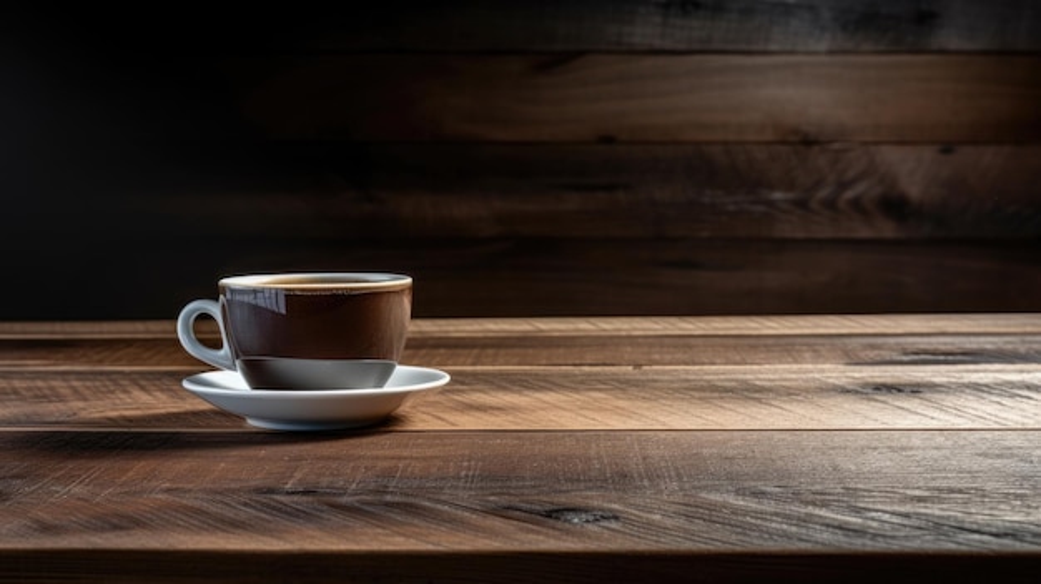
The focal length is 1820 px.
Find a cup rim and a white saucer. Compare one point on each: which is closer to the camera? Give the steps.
Cup rim: pixel (318, 280), depth ~ 102.7 cm
White saucer: pixel (311, 401), depth ~ 92.2 cm
Depths: 92.2 < 102.7
Closer: white saucer
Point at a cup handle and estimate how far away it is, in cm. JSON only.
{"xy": [195, 343], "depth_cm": 100.7}
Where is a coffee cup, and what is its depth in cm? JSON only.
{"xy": [305, 328], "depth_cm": 94.6}
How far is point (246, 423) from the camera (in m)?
0.96
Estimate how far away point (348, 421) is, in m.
0.95
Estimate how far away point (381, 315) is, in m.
0.96
